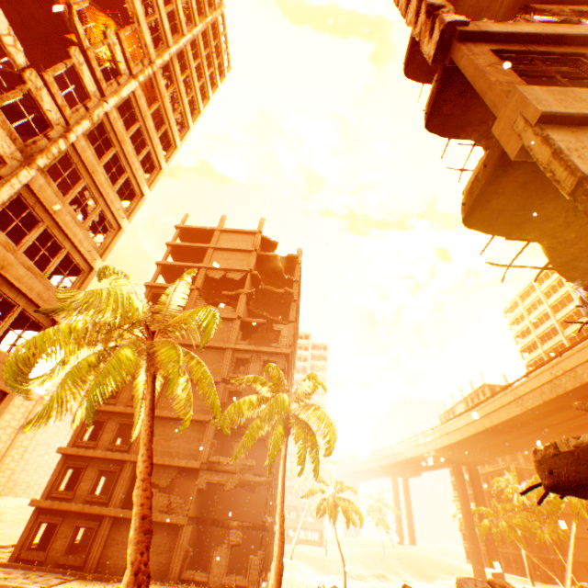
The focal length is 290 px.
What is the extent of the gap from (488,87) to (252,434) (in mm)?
16166

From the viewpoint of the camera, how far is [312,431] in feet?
54.1

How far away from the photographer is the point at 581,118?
8.74 feet

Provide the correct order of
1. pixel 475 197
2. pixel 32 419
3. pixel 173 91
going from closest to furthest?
pixel 475 197
pixel 32 419
pixel 173 91

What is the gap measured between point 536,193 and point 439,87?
299 centimetres

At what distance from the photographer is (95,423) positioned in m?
23.8

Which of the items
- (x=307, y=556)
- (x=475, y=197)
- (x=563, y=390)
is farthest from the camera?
(x=307, y=556)

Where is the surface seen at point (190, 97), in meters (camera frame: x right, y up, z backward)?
(-8.13, 15.43, -23.12)

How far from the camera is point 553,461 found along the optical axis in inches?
103

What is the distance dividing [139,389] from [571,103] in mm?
14063

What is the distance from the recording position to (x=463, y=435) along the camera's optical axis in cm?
4516

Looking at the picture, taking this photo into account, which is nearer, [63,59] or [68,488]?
[63,59]

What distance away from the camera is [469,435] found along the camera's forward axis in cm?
4372

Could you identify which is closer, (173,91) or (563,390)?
(173,91)

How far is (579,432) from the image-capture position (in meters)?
38.0

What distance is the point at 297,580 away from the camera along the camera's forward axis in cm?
2395

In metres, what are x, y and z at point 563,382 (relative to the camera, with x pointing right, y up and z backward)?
(26.58, -8.74, -28.98)

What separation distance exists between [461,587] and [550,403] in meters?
28.7

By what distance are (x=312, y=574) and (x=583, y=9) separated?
50.6 m

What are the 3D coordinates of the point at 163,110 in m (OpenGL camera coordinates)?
(-8.59, 12.02, -19.28)

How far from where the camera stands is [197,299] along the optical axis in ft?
97.7

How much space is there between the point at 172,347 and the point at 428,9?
10.5 meters

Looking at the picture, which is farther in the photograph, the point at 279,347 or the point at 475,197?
the point at 279,347
